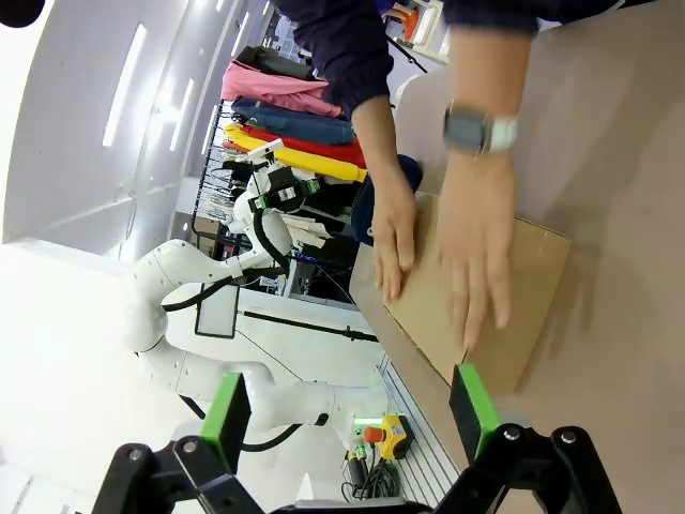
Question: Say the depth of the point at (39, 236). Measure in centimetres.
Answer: Looks like 210.4 cm.

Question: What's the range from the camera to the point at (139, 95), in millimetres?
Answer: I'd estimate 3262 mm.

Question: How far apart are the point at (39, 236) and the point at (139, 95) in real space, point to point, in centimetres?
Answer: About 188.4 cm.

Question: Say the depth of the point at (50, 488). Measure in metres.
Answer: Roughly 1.201 m.

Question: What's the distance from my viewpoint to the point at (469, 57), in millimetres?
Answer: The point at (469, 57) sits about 291 mm away.

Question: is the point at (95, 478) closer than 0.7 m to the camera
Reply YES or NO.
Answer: NO.

